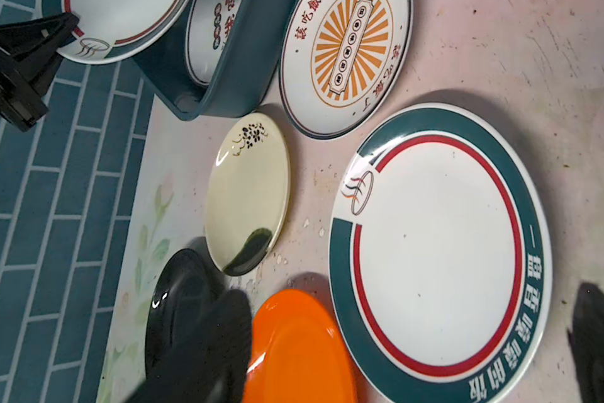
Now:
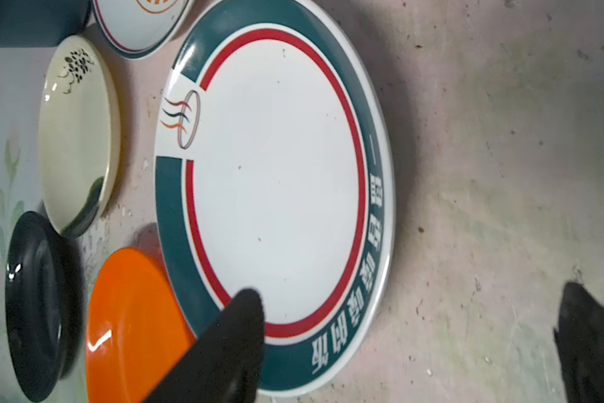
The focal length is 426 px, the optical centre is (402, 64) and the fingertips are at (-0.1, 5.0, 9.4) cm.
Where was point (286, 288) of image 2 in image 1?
[443, 337]
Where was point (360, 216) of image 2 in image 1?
[516, 285]
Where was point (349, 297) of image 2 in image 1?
[505, 347]
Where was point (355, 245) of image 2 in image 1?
[510, 306]
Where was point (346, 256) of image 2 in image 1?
[502, 315]
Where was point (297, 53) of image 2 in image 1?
[465, 157]
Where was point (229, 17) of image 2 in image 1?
[410, 123]
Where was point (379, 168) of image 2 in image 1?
[539, 250]
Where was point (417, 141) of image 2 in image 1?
[562, 234]
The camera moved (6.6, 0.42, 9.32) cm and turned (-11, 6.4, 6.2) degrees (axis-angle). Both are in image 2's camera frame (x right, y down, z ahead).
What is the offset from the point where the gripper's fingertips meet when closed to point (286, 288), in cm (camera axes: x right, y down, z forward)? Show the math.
Match in image 1: (443, 337)
Lens distortion: small
With the camera's turn undone = (443, 337) rotated by (11, -6.4, -6.2) degrees = (416, 229)
Disparity in x = 416 - 286 = 130 px
Pixels from centre = 416 - 402 = 14 px
Depth = (focal length · move right - pixels from centre · move ahead) / disparity = (426 · 6.6 - 14 · 9.32) / 130 = (2811.6 - 130.48) / 130 = 2681.12 / 130 = 20.6 cm
Right of the camera ≈ -5.6 cm
Down from the camera ≈ 10.1 cm
Offset = (right, down, depth) - fingertips = (-5.6, 10.1, 20.6) - (-0.1, 5.0, 9.4) = (-5.5, 5.1, 11.2) cm
Between the fingers? no
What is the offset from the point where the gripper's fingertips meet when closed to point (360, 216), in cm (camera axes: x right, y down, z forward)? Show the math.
Match in image 1: (516, 285)
Lens distortion: small
With the camera's turn undone = (516, 285) rotated by (11, -6.4, -6.2) degrees = (477, 176)
Disparity in x = 477 - 360 = 117 px
Pixels from centre = 477 - 402 = 75 px
Depth = (focal length · move right - pixels from centre · move ahead) / disparity = (426 · 6.6 - 75 · 9.32) / 117 = (2811.6 - 699) / 117 = 2112.6 / 117 = 18.1 cm
Right of the camera ≈ -1.8 cm
Down from the camera ≈ 6.0 cm
Offset = (right, down, depth) - fingertips = (-1.8, 6.0, 18.1) - (-0.1, 5.0, 9.4) = (-1.7, 1.0, 8.7) cm
Between the fingers? no
